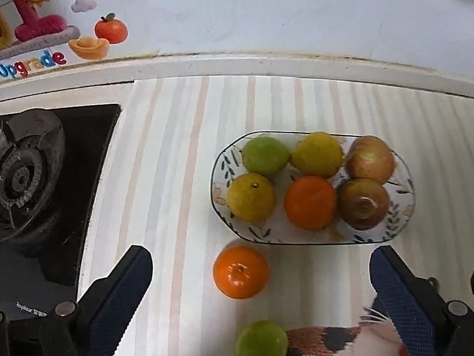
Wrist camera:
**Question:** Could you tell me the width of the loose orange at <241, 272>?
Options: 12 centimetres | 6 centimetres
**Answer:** 6 centimetres

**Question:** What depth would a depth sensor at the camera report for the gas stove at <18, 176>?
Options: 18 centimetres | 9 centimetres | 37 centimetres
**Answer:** 37 centimetres

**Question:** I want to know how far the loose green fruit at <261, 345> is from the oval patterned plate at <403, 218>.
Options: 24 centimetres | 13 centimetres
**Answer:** 24 centimetres

